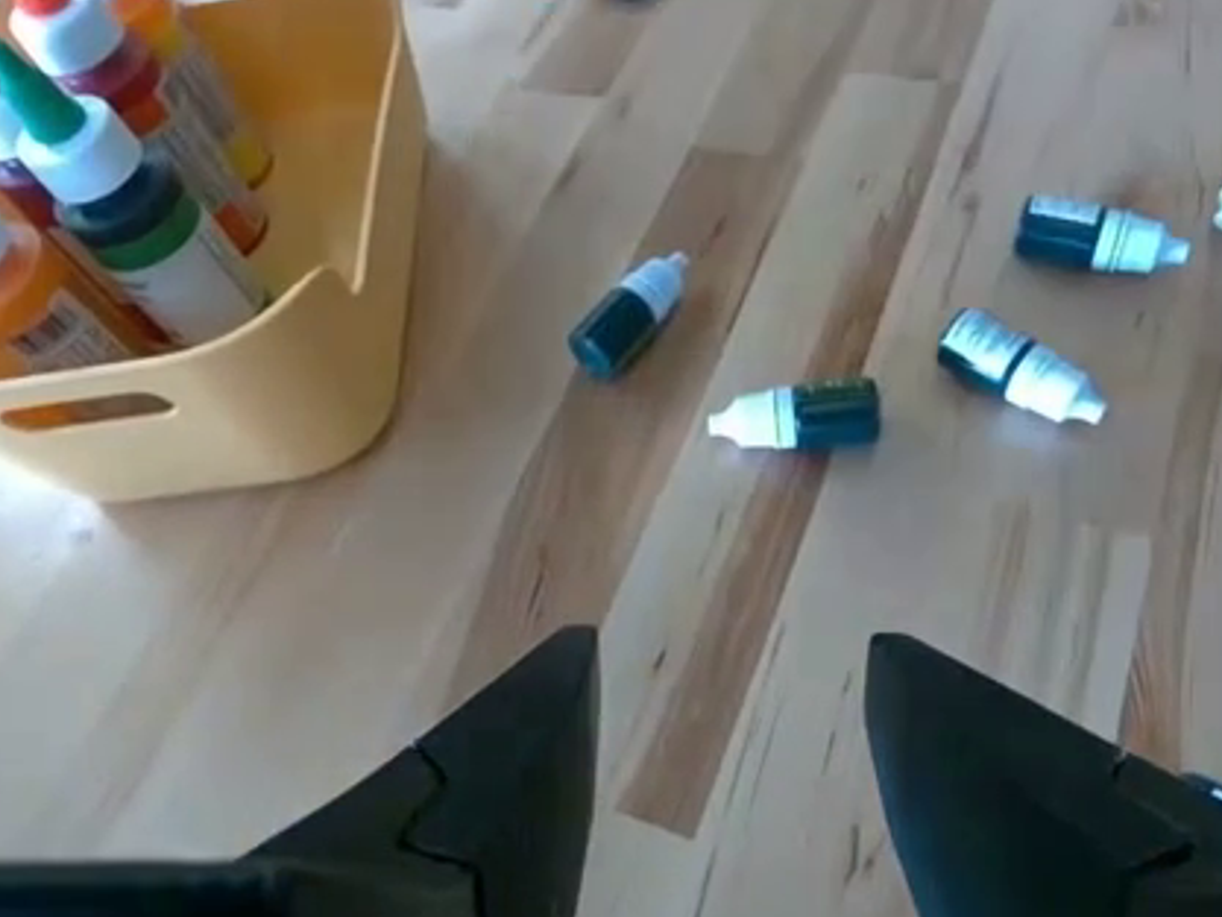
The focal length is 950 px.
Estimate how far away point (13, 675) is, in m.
0.290
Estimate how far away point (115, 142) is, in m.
0.259
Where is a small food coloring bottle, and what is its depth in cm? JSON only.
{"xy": [1003, 364], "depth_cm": 27.0}
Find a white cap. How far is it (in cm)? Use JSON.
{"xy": [86, 165], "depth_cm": 25.5}
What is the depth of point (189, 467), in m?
0.285
